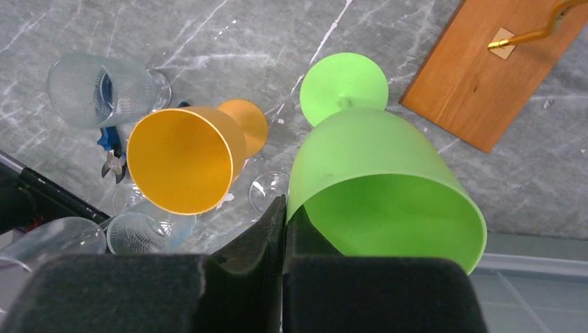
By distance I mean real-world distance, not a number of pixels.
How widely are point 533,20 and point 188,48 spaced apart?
384mm

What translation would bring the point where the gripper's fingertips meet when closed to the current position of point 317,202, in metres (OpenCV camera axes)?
(0.016, 0.003, 0.024)

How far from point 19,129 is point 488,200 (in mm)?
635

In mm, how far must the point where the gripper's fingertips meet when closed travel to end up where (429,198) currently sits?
73

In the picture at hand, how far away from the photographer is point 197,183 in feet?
0.895

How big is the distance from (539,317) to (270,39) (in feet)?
1.223

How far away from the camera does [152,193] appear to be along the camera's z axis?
0.240 m

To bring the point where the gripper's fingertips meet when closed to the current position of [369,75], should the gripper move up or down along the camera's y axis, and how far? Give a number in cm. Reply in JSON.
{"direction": "up", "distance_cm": 9.1}

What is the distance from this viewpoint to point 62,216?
42.5 centimetres

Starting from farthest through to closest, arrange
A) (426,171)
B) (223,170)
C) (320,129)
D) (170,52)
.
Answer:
(170,52)
(223,170)
(320,129)
(426,171)

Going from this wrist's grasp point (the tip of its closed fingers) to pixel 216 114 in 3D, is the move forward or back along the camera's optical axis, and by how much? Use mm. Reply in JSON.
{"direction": "forward", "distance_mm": 93}

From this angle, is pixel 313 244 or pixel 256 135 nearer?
pixel 313 244

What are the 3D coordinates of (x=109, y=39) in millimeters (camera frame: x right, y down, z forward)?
(-235, -155, 367)

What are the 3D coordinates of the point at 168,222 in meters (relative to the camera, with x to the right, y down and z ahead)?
(-0.138, 0.061, 0.317)

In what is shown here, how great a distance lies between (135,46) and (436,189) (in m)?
0.381

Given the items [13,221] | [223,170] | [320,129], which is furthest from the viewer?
[13,221]

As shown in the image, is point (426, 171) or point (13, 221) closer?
point (426, 171)

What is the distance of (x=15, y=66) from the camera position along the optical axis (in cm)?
38.4

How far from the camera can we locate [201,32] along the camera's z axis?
358 mm

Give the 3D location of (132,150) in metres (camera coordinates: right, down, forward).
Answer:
(-0.127, -0.011, 0.229)

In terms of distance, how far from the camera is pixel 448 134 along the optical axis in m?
0.369

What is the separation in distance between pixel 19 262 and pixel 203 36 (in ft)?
0.936

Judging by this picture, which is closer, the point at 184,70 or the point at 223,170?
the point at 223,170

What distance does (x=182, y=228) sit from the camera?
13.55 inches

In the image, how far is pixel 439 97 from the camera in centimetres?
34.0

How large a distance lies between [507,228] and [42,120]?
2.096ft

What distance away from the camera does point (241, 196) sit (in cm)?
40.9
